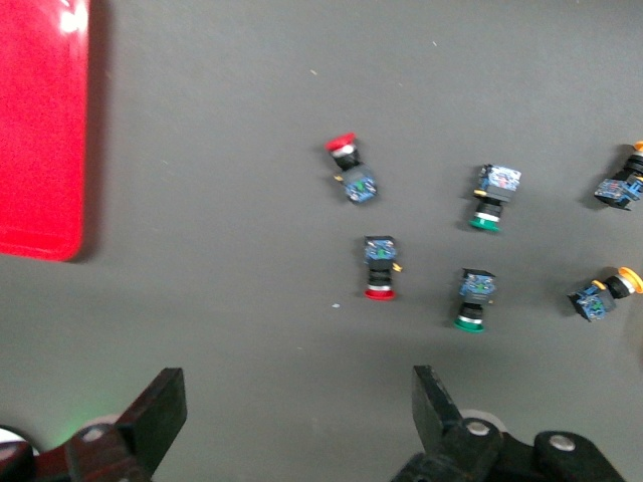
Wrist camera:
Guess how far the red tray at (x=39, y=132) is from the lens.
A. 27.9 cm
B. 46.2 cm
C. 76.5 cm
B.
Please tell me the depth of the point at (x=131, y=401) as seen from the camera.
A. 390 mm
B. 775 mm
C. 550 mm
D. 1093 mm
C.
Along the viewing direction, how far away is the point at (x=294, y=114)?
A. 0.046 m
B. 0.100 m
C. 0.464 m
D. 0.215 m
C.
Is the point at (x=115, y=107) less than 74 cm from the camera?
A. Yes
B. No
A.
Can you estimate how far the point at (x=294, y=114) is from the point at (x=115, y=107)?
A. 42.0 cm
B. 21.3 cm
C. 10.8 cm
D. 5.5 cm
B.
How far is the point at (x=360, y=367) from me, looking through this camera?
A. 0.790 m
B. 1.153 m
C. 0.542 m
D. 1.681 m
C.
